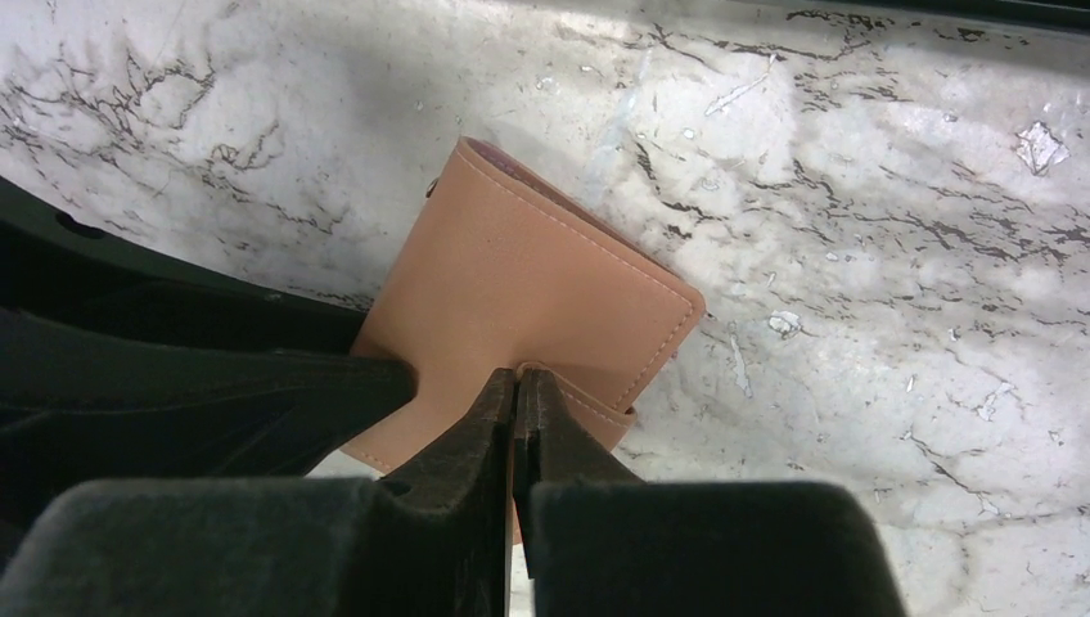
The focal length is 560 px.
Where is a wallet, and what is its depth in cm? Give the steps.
Position in the image: (519, 289)
Opposite edges: (387, 279), (625, 430)
Size in pixels = √((625 - 387)² + (430 - 279)²) = 282 px
True size ≈ 8.0 cm
Depth = focal length × true size / size in pixels = 560 × 8.0 / 282 = 15.9 cm
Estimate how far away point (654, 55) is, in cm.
13.9
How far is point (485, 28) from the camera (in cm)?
14.5
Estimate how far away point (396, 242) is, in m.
0.171
